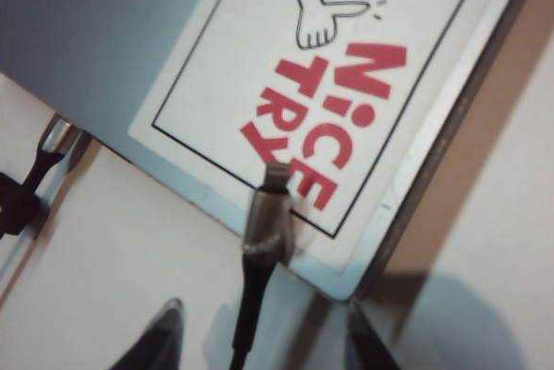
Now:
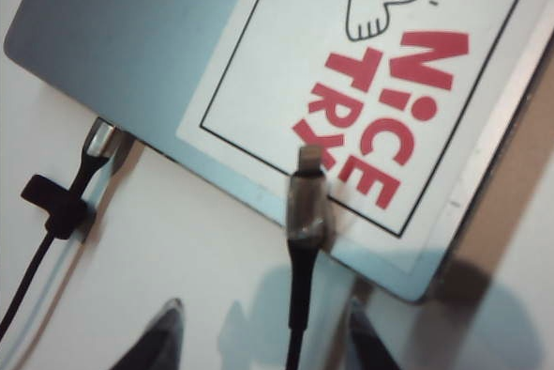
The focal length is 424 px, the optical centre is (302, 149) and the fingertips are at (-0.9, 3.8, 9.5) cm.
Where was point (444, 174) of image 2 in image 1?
[378, 178]
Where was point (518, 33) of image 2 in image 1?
[452, 49]
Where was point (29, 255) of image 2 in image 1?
out of view
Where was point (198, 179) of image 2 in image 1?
[152, 179]
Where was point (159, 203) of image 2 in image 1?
[113, 201]
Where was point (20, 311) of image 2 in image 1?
out of view
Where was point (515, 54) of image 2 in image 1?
[447, 69]
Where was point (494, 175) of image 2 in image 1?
[429, 177]
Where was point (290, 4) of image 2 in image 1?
[246, 11]
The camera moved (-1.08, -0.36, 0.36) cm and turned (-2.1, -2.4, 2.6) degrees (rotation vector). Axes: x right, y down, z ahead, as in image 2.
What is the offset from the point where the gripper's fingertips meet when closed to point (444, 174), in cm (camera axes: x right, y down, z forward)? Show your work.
In image 1: (378, 178)
Lens distortion: small
With the camera's turn undone = (378, 178) rotated by (2.1, 2.4, -2.6) degrees = (397, 159)
Disparity in x = 397 - 444 = -47 px
Pixels from centre = 397 - 302 = 95 px
Depth = (focal length * move right - pixels from centre * move ahead) / disparity = (424 * (-1.08) - 95 * 0.36) / (-47) = (-457.92 - 34.2) / (-47) = -492.12 / (-47) = 10.5 cm
Right of the camera = (x - centre x) * depth / focal length = (444 - 302) * 10.5 / 424 = 3.5 cm
Down from the camera = (y - centre y) * depth / focal length = (174 - 149) * 10.5 / 424 = 0.6 cm
Offset = (right, down, depth) - fingertips = (3.5, 0.6, 10.5) - (-0.9, 3.8, 9.5) = (4.4, -3.2, 1.0) cm
Between the fingers? no
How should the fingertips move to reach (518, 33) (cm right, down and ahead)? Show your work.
In image 1: (452, 49)
Lens distortion: small
With the camera's turn undone = (452, 49) rotated by (2.1, 2.4, -2.6) degrees = (469, 23)
Disparity in x = 469 - 518 = -49 px
Pixels from centre = 469 - 302 = 167 px
Depth = (focal length * move right - pixels from centre * move ahead) / disparity = (424 * (-1.08) - 167 * 0.36) / (-49) = (-457.92 - 60.12) / (-49) = -518.04 / (-49) = 10.6 cm
Right of the camera = (x - centre x) * depth / focal length = (518 - 302) * 10.6 / 424 = 5.4 cm
Down from the camera = (y - centre y) * depth / focal length = (33 - 149) * 10.6 / 424 = -2.9 cm
Offset = (right, down, depth) - fingertips = (5.4, -2.9, 10.6) - (-0.9, 3.8, 9.5) = (6.3, -6.7, 1.1) cm
Between the fingers? no
